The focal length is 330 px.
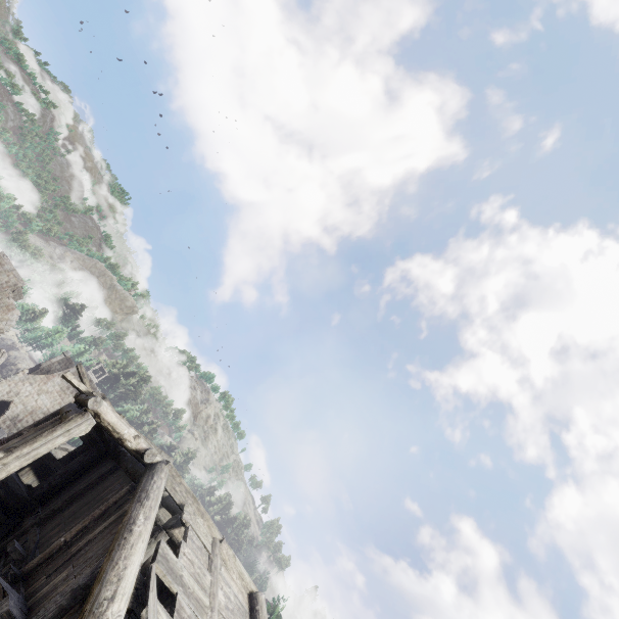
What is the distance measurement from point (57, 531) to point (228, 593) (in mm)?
4289

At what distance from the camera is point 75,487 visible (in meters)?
10.0

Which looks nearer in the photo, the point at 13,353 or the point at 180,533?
the point at 180,533

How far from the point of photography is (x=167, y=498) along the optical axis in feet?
39.5

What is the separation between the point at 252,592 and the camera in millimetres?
9014

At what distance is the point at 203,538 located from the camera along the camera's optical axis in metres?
8.25

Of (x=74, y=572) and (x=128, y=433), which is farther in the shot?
(x=128, y=433)

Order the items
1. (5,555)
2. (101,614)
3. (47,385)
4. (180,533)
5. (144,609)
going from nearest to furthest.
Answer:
(101,614) → (144,609) → (5,555) → (180,533) → (47,385)

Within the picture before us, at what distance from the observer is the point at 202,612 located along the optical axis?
260 inches

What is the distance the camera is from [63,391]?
1256 inches

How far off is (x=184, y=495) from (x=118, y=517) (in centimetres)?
177

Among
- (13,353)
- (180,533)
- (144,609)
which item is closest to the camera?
(144,609)

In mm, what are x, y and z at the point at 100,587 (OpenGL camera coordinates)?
(-3096, -4131, -4876)

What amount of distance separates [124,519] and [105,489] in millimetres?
2844

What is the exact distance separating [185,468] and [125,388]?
79.3 ft

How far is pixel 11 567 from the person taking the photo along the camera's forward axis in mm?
6234

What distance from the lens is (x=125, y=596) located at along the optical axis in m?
4.88

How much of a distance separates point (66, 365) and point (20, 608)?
38659 mm

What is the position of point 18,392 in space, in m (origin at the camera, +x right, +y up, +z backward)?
(-26.22, -7.56, -29.91)

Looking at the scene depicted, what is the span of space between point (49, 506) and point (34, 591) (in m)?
4.65

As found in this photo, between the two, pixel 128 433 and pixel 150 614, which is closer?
pixel 150 614

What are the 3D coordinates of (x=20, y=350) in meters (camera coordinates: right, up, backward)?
(-61.78, -8.99, -71.02)

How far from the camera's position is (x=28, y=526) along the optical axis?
8479mm
